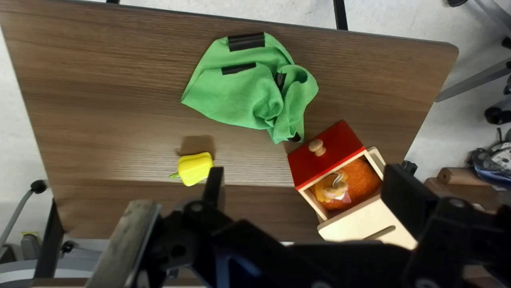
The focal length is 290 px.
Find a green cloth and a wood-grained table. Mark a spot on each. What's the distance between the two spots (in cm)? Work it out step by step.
Green cloth: pixel (239, 95), depth ~ 43.1 cm
Wood-grained table: pixel (99, 99), depth ~ 44.0 cm
Gap across the image ~ 21.1 cm
Depth gap = 44.0 - 43.1 = 0.9 cm
Total distance = sqrt(gap across the image**2 + depth gap**2) = sqrt(21.1**2 + 0.9**2) = 21.1 cm
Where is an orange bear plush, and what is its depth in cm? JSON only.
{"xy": [359, 180], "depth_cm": 46.4}
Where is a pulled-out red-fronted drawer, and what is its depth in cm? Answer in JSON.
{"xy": [335, 145], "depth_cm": 45.1}
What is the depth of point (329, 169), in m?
0.427
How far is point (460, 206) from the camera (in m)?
0.114
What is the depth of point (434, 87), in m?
0.468
